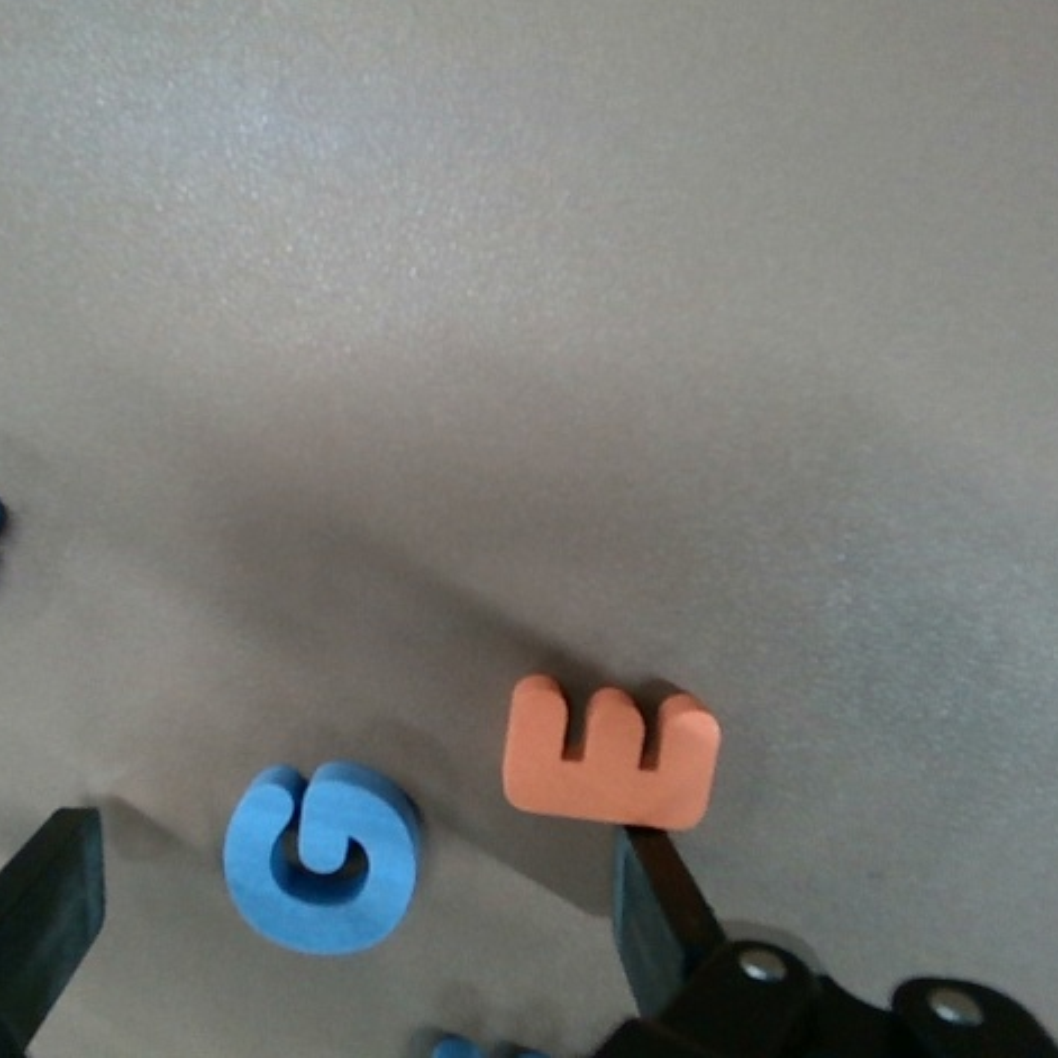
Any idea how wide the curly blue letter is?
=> 0.032 m.
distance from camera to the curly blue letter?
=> 0.142 m.
